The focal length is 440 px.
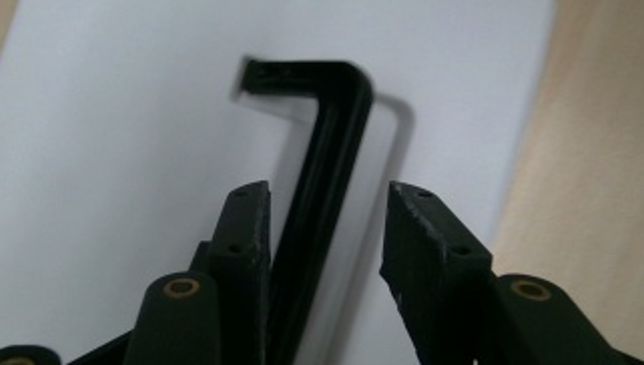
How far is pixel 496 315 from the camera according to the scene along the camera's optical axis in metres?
0.070

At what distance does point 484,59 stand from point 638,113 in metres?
0.073

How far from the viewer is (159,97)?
0.463ft

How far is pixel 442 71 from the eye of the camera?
143 mm

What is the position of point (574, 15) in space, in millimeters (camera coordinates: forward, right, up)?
(173, 96, 64)

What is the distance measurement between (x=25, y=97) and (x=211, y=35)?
6.7 centimetres

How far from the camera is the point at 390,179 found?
0.472ft

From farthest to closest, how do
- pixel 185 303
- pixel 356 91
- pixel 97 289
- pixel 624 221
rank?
pixel 624 221
pixel 97 289
pixel 356 91
pixel 185 303

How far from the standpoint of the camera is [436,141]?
0.142 meters

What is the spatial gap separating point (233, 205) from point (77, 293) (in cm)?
8.4

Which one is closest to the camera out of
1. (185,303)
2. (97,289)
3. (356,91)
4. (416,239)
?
(185,303)

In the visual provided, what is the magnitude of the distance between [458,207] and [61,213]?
130mm

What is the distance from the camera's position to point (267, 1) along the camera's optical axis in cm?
14.3

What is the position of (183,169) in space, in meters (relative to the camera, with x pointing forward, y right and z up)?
(0.140, -0.045, 0.004)

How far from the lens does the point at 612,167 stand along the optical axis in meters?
0.170

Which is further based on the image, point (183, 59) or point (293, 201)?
point (183, 59)

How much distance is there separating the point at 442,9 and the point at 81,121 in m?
0.124

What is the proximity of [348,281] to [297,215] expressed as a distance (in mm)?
41

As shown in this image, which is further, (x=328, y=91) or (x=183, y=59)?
(x=183, y=59)

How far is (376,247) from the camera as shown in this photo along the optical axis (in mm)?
142

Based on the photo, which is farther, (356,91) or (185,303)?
(356,91)

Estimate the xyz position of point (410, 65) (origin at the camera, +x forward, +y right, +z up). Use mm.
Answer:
(143, 28, 38)

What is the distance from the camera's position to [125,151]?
0.140 m
